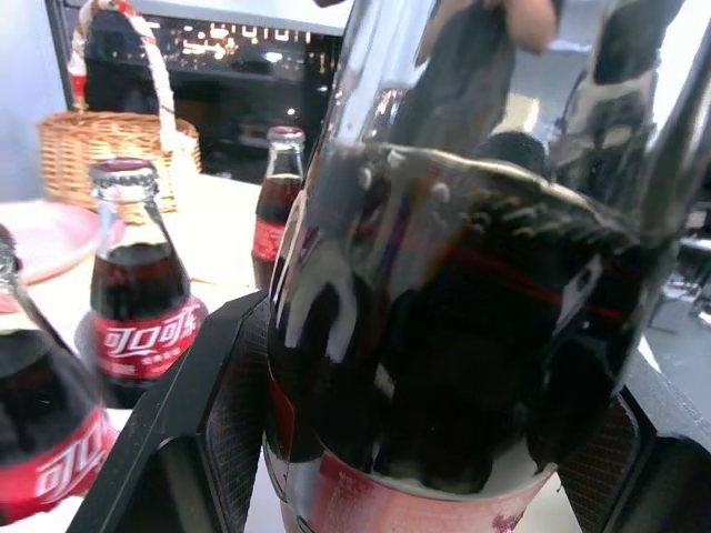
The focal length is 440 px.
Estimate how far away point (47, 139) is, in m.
0.57
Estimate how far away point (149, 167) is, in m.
0.21
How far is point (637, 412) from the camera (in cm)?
6.1
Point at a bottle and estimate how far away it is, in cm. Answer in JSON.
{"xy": [147, 313], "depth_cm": 22.0}
